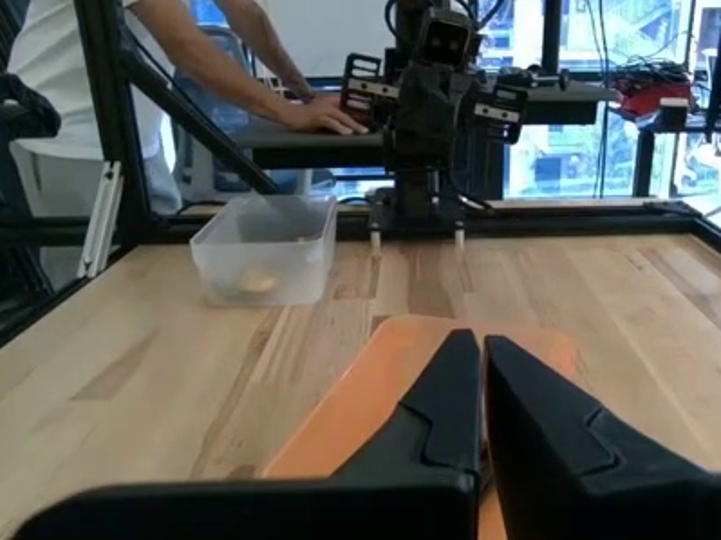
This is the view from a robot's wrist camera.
In this image, the depth of the orange bin at (x=346, y=391) is roughly 0.43 metres.
The actual distance between pixel (x=232, y=410) and pixel (x=342, y=11) is close to 3.11 metres.
Given pixel (x=626, y=93) and pixel (x=342, y=11), the farther one from the lens is pixel (x=342, y=11).
Pixel (x=219, y=437) appears at a camera distance of 0.40 metres.
The camera is separated from pixel (x=232, y=410) by 0.43 metres.
The real-world distance between the orange bin at (x=346, y=391) and pixel (x=626, y=93) is approximately 2.66 metres.
From the lens, pixel (x=629, y=461) is about 0.06 metres away.
